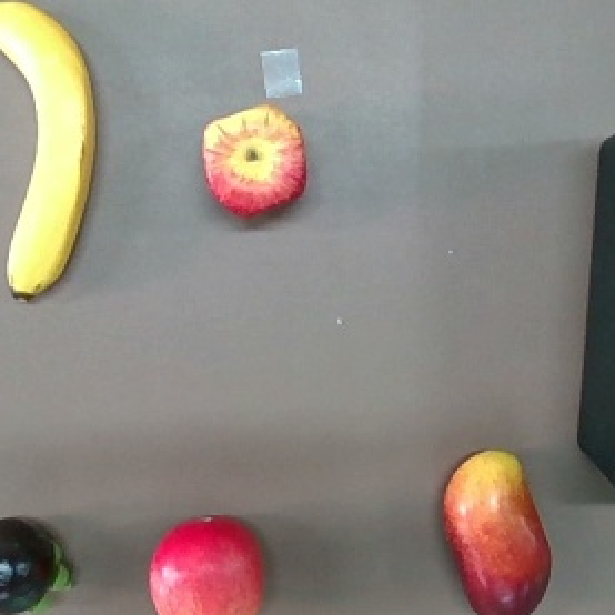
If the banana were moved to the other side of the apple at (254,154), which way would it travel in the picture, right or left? Right
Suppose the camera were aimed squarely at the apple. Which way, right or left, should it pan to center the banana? Left
